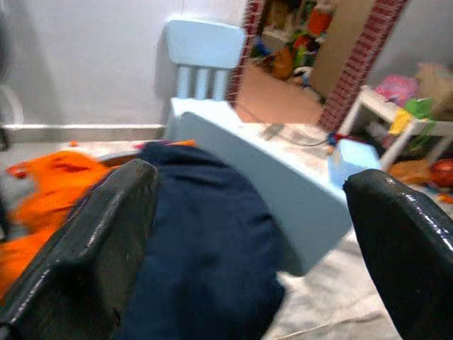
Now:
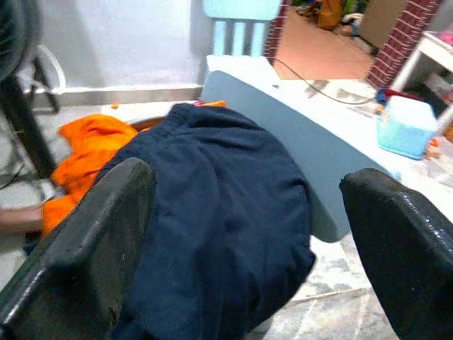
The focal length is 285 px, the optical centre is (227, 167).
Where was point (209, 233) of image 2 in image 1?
[186, 268]
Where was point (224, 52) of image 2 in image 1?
[188, 96]
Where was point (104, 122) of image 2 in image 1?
[73, 158]
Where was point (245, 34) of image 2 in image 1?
[208, 80]
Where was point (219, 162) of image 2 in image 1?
[192, 198]
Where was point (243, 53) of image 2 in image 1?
[206, 97]
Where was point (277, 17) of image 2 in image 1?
[237, 66]
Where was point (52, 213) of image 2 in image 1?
[15, 254]
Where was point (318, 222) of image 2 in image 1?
[286, 256]
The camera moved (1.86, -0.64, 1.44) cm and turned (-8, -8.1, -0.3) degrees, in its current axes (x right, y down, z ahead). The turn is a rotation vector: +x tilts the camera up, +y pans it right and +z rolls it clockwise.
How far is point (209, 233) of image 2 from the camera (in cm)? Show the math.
Match in image 1: (186, 268)
Lens distortion: small
Without the rotation = (186, 268) rotated by (8, 8.1, 0.3) degrees = (227, 224)
Disparity in x = 227 − 209 = 18 px
Pixels from centre = 227 − 227 = 0 px
Depth = (focal length × move right − pixels from centre × move ahead) ÷ disparity = (285 × 1.86 − 0 × 1.44) ÷ 18 = (530.1 − 0) ÷ 18 = 530.1 ÷ 18 = 29.5 cm
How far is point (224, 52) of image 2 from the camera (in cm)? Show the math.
Match in image 1: (188, 96)
Lens distortion: small
Without the rotation = (188, 96) rotated by (8, 8.1, 0.3) degrees = (228, 53)
Disparity in x = 228 − 224 = 4 px, too small to triangulate
Depth by eye ≈ 135.8 cm
